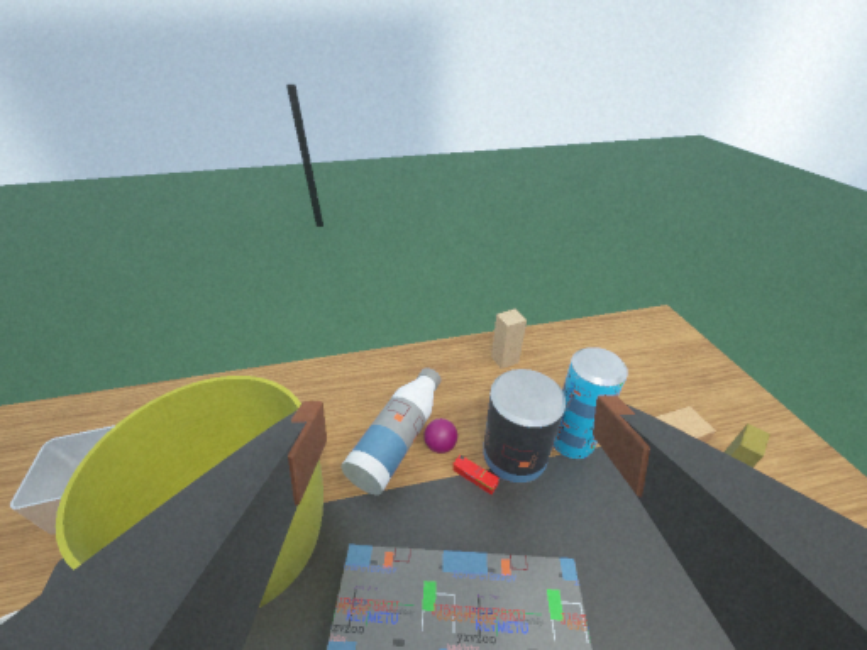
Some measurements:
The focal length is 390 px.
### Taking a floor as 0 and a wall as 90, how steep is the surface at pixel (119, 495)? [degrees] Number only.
86

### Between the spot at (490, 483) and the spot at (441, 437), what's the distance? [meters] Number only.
0.070

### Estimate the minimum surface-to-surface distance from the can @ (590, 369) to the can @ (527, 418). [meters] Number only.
0.010

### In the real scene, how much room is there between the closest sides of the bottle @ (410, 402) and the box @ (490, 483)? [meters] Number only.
0.051

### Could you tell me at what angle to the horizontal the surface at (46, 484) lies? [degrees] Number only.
90

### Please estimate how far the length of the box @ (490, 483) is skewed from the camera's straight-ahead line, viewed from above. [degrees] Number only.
54

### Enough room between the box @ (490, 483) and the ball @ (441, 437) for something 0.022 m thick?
No.

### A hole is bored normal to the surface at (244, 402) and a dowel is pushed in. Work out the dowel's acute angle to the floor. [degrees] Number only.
2

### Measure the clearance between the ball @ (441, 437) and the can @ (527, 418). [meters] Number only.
0.031

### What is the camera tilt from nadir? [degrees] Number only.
51

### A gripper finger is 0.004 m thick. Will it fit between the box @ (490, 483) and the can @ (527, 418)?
Yes.

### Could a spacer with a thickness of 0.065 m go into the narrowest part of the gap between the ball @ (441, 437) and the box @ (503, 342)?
Yes.

